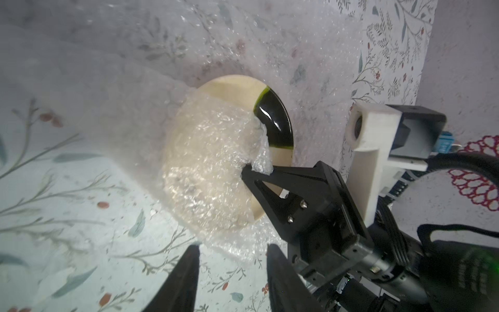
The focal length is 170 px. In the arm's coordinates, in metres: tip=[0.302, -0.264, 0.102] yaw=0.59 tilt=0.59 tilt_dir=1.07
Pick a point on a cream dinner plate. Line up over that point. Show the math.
Cream dinner plate: at (237, 89)
Spot straight below the gripper: (193, 189)
Offset right in the image ≈ 0.050 m
Offset up in the image ≈ 0.091 m
Image right, in the arm's axes = (cos(yaw), sin(yaw)) = (cos(0.59), sin(0.59)) = (0.831, 0.556)
Image up, in the arm's axes = (-sin(yaw), cos(yaw)) = (-0.556, 0.831)
Move = offset right * image right + offset up * image up = 0.050 * (0.831, 0.556) + 0.091 * (-0.556, 0.831) = (-0.009, 0.103) m
Goal = tip + move = (0.302, -0.264) + (-0.009, 0.103) = (0.293, -0.161) m
Distance to move = sqrt((-0.009)^2 + 0.103^2) = 0.103 m
Lined up to begin with (within 0.02 m)? 0.103 >= 0.02, so no
